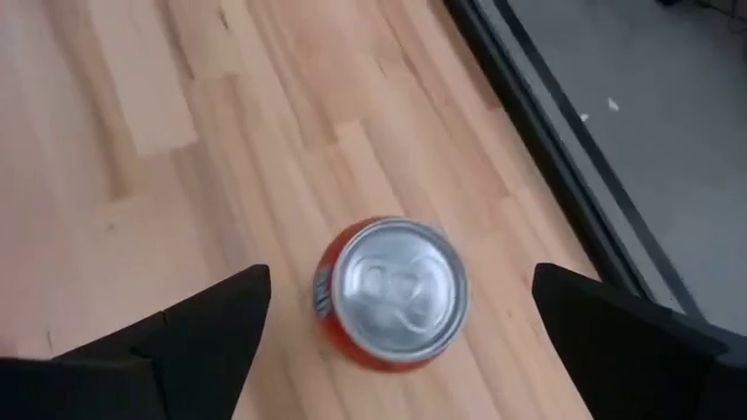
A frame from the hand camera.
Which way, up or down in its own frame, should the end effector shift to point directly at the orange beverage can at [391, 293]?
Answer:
Shift down.
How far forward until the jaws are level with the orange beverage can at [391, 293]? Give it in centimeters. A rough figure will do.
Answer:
3 centimeters along the approach axis.
